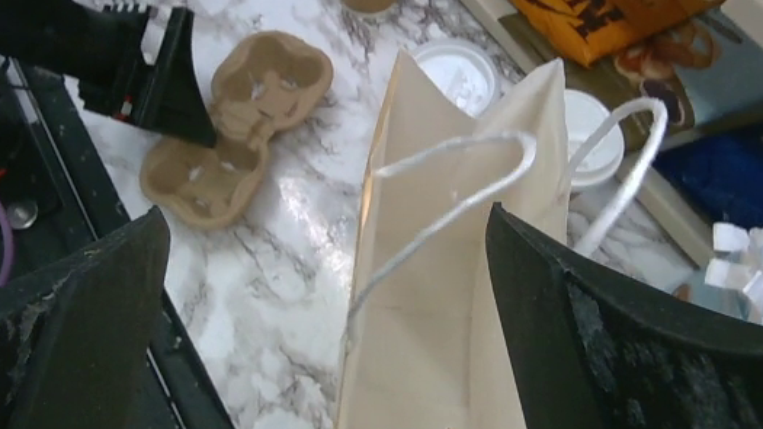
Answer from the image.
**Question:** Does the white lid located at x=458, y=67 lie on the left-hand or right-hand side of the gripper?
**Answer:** right

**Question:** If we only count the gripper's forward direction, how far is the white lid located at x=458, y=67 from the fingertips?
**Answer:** 13.0 in

